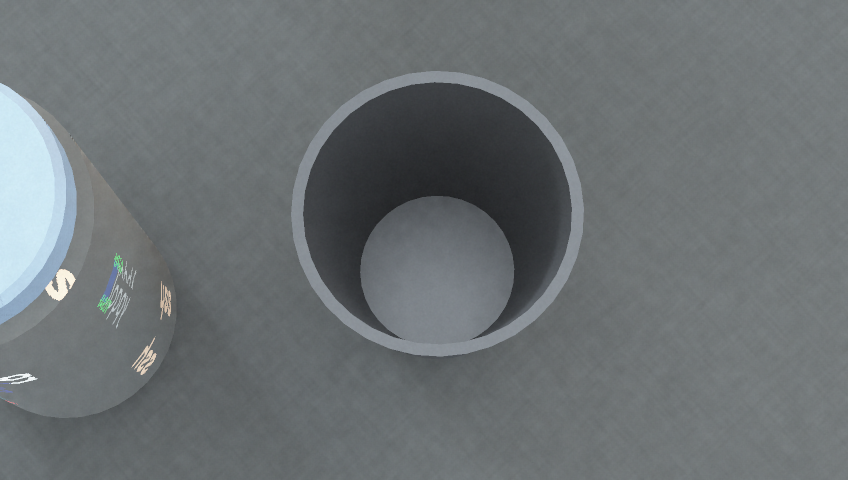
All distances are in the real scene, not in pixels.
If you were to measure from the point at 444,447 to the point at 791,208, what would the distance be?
12.5cm

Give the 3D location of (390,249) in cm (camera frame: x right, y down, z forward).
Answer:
(-1.0, 0.3, 51.5)

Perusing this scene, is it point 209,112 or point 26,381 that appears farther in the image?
point 209,112

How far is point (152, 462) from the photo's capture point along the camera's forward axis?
0.51m

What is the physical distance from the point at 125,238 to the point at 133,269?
0.01 m

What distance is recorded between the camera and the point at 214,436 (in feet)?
1.67

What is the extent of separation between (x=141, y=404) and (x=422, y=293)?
0.09 metres

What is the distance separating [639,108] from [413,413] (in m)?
0.11

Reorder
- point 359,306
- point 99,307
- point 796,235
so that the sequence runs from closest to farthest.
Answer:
point 99,307 → point 359,306 → point 796,235

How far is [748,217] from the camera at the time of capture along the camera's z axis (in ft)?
1.71

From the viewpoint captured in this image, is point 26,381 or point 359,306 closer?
point 26,381

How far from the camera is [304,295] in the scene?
20.35 inches

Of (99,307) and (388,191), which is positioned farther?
(388,191)

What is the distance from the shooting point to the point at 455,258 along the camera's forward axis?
515 mm

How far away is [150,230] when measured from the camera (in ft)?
1.71

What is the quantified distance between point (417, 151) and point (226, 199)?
69 millimetres

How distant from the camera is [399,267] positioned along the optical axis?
0.51 meters

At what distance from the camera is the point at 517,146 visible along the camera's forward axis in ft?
1.51

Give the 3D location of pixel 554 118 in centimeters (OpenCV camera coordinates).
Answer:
(3.9, -3.7, 52.8)

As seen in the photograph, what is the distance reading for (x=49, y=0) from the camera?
1.760 ft

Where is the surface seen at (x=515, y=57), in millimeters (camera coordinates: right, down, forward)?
(28, -55, 532)

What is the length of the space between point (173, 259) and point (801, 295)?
0.19 metres

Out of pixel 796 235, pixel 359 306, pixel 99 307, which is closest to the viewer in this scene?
pixel 99 307
